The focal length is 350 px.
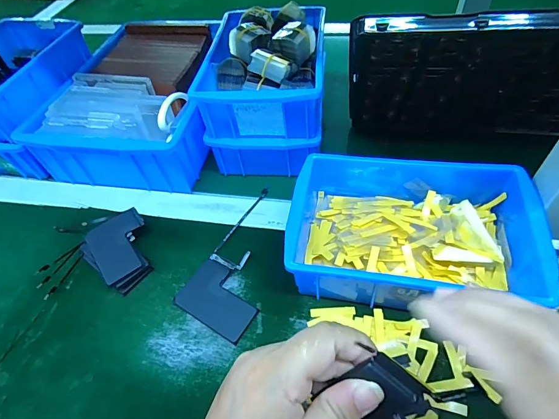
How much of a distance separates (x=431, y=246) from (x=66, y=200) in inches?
16.47

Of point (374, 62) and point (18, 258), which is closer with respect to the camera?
point (374, 62)

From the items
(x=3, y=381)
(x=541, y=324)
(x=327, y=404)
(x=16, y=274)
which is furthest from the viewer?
(x=16, y=274)

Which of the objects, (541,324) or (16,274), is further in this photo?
(16,274)

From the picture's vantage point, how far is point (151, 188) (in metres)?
0.43

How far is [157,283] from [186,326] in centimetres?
5.8

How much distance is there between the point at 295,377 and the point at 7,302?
0.34 m

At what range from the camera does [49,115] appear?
0.42m

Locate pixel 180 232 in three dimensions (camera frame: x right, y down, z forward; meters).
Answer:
(-0.110, 0.025, 0.391)

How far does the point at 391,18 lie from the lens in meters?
0.24

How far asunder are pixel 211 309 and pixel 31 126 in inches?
12.40

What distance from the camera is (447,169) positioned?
0.35m

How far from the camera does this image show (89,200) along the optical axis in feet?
1.43

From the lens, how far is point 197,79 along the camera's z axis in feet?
1.20

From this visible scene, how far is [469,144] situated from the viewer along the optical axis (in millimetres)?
464

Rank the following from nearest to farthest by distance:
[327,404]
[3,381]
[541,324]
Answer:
[541,324]
[327,404]
[3,381]

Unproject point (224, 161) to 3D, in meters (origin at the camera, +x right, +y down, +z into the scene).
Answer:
(-0.066, -0.058, 0.421)

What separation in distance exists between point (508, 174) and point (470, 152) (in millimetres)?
162

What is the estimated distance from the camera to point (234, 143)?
1.290 ft

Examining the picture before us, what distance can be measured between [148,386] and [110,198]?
0.767ft

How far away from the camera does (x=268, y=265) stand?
1.169 feet

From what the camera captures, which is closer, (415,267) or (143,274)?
(415,267)

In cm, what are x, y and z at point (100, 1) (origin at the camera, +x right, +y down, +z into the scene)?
(-45.7, -53.1, 88.4)
